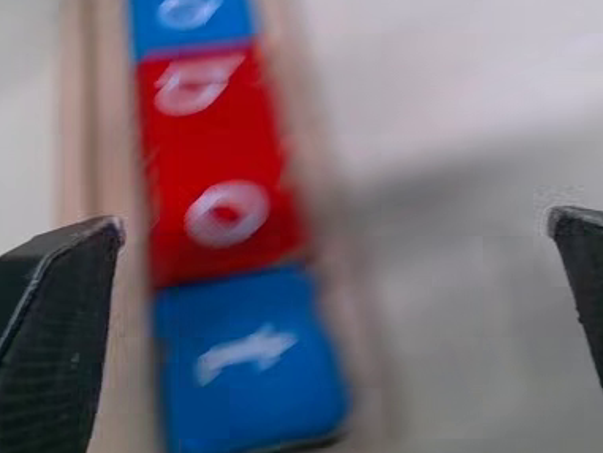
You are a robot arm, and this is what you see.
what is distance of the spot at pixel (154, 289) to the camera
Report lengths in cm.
12.1 centimeters
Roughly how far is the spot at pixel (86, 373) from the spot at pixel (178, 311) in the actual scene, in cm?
3.8 centimeters
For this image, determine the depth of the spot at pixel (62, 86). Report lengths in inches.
6.1 inches
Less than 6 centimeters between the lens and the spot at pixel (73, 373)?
no
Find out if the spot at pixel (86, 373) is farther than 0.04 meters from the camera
yes
